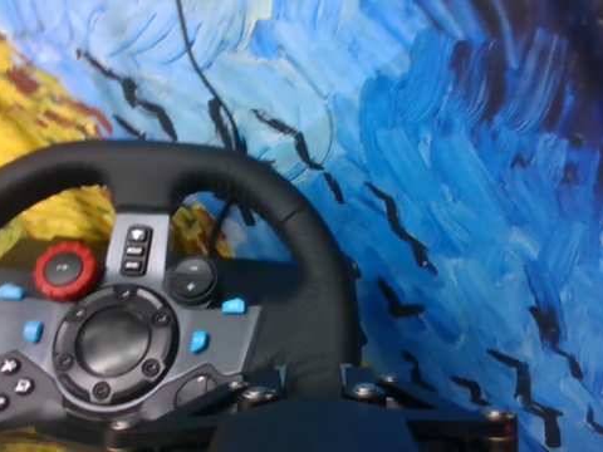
Depth to pixel (537, 101), please.
400 mm
Depth to pixel (209, 113), please.
432 mm
Depth to pixel (387, 276), please.
460 mm
Depth to pixel (206, 383), please.
304 mm
Depth to pixel (410, 180), please.
430 mm
Depth to pixel (202, 322), please.
324 mm
Pixel (315, 101) — depth?
419 mm
What's the spatial distance between pixel (537, 101) and pixel (387, 276)?
174 mm
